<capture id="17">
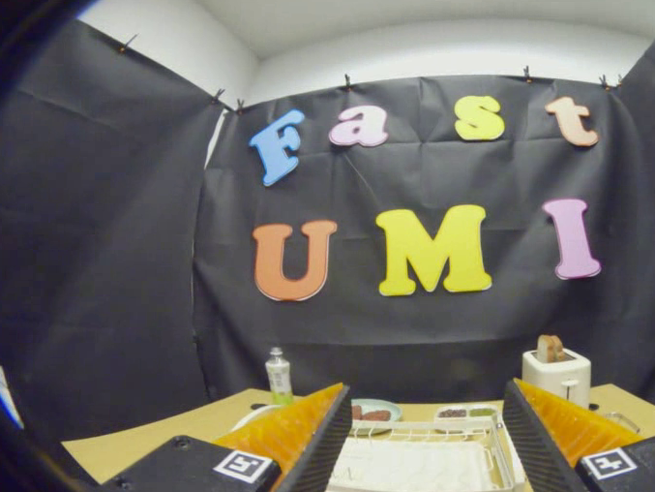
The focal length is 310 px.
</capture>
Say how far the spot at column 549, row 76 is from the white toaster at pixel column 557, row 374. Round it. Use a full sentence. The spot at column 549, row 76 and the white toaster at pixel column 557, row 374 are 141 centimetres apart.
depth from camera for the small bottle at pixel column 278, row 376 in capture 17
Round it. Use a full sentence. The small bottle at pixel column 278, row 376 in capture 17 lies at roughly 69 centimetres from the camera.
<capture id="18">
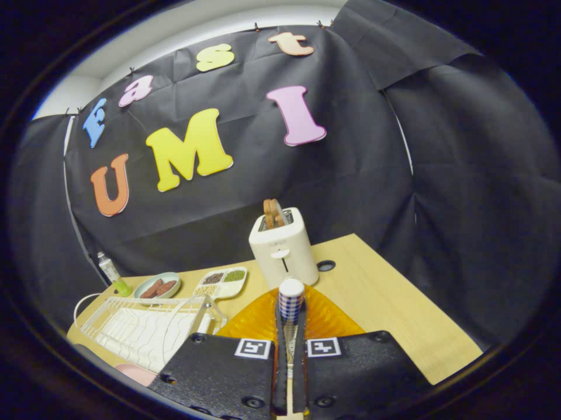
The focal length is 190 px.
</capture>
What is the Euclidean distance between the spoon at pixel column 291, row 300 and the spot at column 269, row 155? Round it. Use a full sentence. The Euclidean distance from the spoon at pixel column 291, row 300 to the spot at column 269, row 155 measures 64 centimetres.
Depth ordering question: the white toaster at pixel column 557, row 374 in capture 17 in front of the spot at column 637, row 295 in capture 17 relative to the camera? yes
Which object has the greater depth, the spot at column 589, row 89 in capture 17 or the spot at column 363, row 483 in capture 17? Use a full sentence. Of the spot at column 589, row 89 in capture 17 and the spot at column 363, row 483 in capture 17, the more remote from the camera is the spot at column 589, row 89 in capture 17.
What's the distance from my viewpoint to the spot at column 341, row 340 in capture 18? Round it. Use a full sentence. The range from the camera to the spot at column 341, row 340 in capture 18 is 6 centimetres.
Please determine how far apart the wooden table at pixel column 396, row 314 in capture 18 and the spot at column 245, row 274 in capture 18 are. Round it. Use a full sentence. The wooden table at pixel column 396, row 314 in capture 18 and the spot at column 245, row 274 in capture 18 sit about 41 centimetres from each other.
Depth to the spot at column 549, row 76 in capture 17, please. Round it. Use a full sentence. Looking through the camera, the spot at column 549, row 76 in capture 17 is about 94 centimetres away.
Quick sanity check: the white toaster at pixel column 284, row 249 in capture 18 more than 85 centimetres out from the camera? no
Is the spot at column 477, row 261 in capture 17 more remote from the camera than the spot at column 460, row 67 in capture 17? no
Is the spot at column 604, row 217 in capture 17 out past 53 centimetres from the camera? yes
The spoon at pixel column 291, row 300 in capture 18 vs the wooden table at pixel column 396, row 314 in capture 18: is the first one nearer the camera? yes
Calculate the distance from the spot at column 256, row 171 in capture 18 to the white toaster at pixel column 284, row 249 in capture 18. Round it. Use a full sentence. The actual distance between the spot at column 256, row 171 in capture 18 and the white toaster at pixel column 284, row 249 in capture 18 is close to 41 centimetres.
